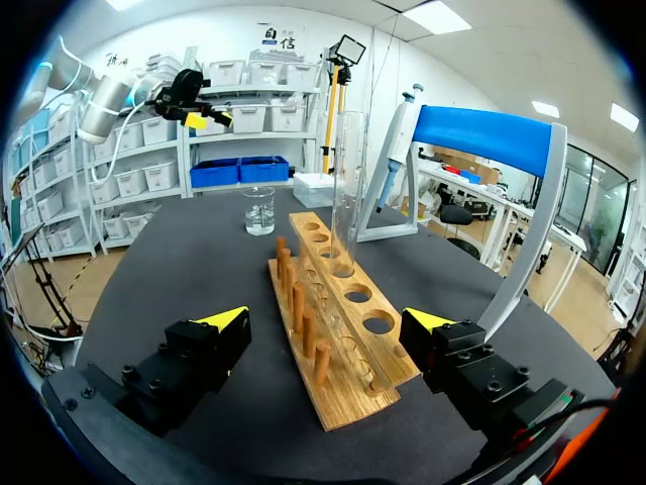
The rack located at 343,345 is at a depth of 187mm.
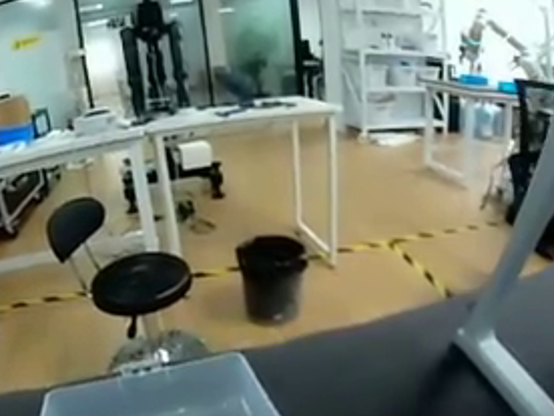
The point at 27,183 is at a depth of 2924mm.
